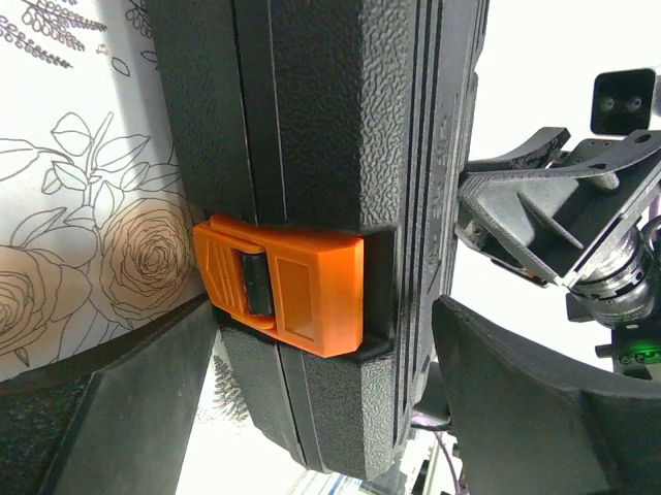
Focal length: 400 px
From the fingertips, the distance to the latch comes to 4.2cm.
